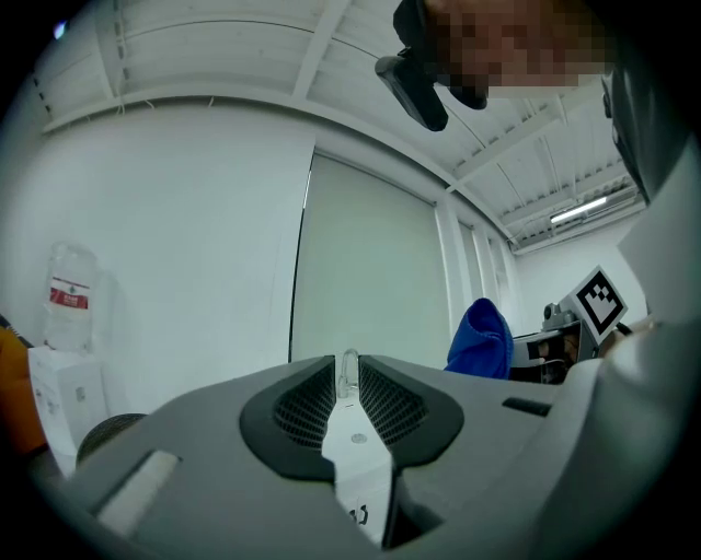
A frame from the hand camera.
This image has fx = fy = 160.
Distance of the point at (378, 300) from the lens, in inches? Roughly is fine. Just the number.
49

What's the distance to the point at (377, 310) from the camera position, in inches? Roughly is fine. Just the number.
48

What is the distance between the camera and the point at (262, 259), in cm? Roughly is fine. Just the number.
80

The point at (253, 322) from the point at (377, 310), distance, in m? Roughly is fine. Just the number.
0.84

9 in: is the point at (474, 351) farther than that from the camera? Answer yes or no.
No.

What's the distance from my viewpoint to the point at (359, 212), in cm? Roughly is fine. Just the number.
138

